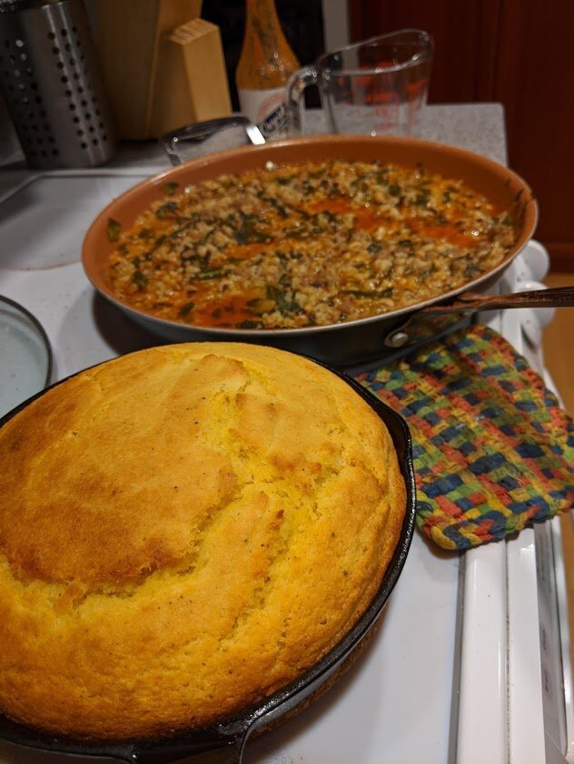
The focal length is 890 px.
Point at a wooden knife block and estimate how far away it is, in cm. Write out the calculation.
Pixel: (190, 78)
Endpoints: (178, 126), (203, 20)
Span in the image = √((203 - 178)² + (126 - 20)²) = 109 px
True span ≈ 11.4 cm
Depth = focal length · true span / span in the image = 890 · 11.4 / 109 = 93.1 cm
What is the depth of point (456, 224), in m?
0.737
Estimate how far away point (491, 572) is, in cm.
52.7
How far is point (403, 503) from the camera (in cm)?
50.8
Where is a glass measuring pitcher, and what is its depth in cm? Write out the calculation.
Pixel: (370, 85)
Endpoints: (288, 107), (430, 67)
Span in the image = √((430 - 288)² + (107 - 67)²) = 148 px
True span ≈ 14.5 cm
Depth = focal length · true span / span in the image = 890 · 14.5 / 148 = 87.2 cm
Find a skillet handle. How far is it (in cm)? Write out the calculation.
Pixel: (206, 132)
Endpoints: (160, 142), (256, 125)
Span in the image = √((256 - 160)² + (142 - 125)²) = 97 px
True span ≈ 9.1 cm
Depth = focal length · true span / span in the image = 890 · 9.1 / 97 = 83.5 cm
